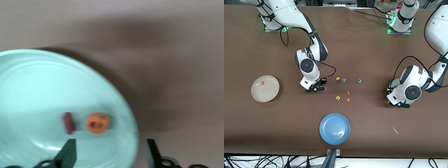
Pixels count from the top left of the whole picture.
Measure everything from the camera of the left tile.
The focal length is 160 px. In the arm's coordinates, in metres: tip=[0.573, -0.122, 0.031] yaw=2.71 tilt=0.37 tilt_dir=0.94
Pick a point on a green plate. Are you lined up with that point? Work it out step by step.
Green plate: at (28, 86)
Going straight down, the gripper lands at: (114, 129)
Offset right in the picture ≈ -0.092 m
Offset up in the picture ≈ 0.051 m
Picture right, in the arm's axes = (cos(yaw), sin(yaw)) = (cos(2.71), sin(2.71)) = (-0.908, 0.418)
Picture up, in the arm's axes = (-sin(yaw), cos(yaw)) = (-0.418, -0.908)
Move = offset right × picture right + offset up × picture up = -0.092 × (-0.908, 0.418) + 0.051 × (-0.418, -0.908) = (0.062, -0.085) m
New position = tip + move = (0.573, -0.122) + (0.062, -0.085) = (0.635, -0.207) m
Distance to move = √(0.062² + (-0.085)²) = 0.105 m
Lined up (within 0.02 m)? 0.105 ≥ 0.02, so no
